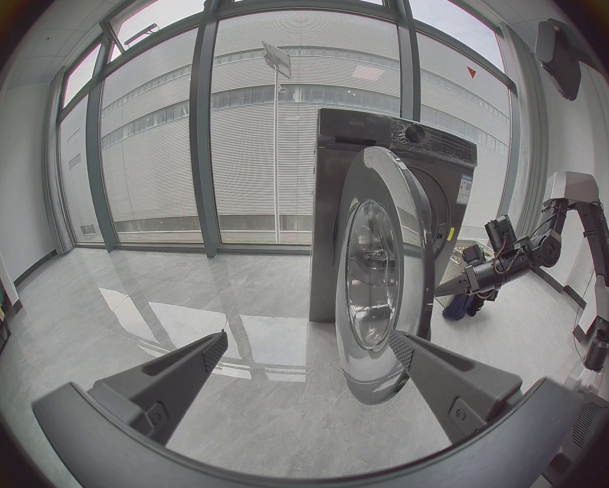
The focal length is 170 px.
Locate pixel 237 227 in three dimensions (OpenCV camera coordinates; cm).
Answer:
(-55.1, -13.8, 136.9)

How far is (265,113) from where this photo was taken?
3.326ft

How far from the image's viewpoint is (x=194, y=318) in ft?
2.416

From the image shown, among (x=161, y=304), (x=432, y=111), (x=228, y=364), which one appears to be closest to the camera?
(x=228, y=364)

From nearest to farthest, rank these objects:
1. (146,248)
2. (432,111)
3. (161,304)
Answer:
(161,304) < (432,111) < (146,248)

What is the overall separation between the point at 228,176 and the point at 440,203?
4.334ft

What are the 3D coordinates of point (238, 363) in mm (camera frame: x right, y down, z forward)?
(-254, 461, 558)

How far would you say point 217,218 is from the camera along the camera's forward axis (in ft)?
4.362

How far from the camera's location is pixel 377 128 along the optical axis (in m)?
0.416

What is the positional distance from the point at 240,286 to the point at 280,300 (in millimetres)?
283

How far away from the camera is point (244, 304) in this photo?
86.1 centimetres

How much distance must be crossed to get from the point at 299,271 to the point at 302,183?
2.076ft

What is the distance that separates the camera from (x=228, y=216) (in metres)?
1.331

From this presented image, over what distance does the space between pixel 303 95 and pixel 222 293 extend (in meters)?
1.384

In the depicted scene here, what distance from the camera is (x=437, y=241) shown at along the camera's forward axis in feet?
1.854

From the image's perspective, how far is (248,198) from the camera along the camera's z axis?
1271 millimetres

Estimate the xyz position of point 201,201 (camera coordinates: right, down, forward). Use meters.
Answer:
(-0.752, -0.312, 1.127)

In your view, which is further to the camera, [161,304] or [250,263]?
[250,263]

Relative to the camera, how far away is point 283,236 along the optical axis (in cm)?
139.6

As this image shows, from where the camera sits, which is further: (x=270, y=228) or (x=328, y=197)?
(x=270, y=228)

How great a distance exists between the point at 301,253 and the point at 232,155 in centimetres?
92.2

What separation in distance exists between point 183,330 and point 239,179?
1.052 metres

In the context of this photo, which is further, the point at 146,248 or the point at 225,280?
the point at 146,248
